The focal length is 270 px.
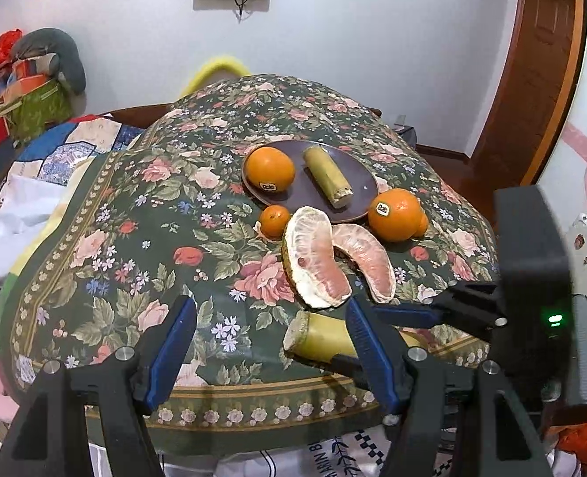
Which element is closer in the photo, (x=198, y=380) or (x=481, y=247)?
(x=198, y=380)

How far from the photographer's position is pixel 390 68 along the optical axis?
145.8 centimetres

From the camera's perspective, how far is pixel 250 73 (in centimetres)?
135.2

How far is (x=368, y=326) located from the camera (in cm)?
9.1

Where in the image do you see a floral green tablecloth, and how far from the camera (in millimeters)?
(130, 255), 233 millimeters

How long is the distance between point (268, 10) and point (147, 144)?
1.190 metres

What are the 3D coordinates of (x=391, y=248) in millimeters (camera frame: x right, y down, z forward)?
(118, 13, 311)

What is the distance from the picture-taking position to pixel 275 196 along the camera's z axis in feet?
1.125

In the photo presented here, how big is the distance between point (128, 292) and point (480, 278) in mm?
430

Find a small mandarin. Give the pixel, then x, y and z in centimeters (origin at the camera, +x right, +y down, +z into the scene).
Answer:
[275, 221], at (-1.9, -1.8, 28.3)

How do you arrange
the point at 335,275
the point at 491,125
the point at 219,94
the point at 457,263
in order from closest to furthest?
the point at 335,275 < the point at 457,263 < the point at 219,94 < the point at 491,125

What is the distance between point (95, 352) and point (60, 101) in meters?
1.671

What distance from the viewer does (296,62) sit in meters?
1.359

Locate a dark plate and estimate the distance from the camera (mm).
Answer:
[311, 186], 377 mm

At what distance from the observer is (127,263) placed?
8.90 inches

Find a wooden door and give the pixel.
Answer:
[536, 77]

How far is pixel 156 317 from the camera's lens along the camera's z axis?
194mm

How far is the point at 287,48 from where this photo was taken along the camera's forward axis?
1.281 m

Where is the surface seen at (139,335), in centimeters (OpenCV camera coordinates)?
(-12.3, 8.0, 18.5)

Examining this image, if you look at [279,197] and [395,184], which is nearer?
[279,197]

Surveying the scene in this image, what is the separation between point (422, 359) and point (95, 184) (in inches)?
17.90
